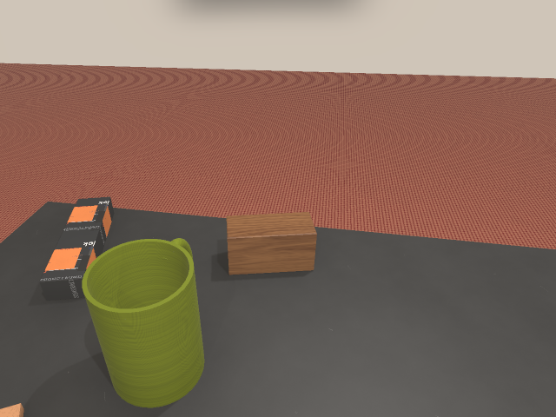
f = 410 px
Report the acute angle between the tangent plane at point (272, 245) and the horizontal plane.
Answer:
90 degrees
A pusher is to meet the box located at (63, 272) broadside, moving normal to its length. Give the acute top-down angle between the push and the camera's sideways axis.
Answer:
10 degrees
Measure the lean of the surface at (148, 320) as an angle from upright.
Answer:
0 degrees
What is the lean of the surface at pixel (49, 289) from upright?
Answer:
0 degrees
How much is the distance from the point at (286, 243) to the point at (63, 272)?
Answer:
8.3 inches
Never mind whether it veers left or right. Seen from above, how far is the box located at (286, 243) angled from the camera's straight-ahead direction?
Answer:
82 degrees
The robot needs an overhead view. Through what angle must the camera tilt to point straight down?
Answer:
57 degrees
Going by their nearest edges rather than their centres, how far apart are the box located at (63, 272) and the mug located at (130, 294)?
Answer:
2.9 inches
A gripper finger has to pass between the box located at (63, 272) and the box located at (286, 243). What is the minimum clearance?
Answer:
5.3 inches
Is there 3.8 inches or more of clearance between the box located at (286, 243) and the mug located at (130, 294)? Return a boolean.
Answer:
False
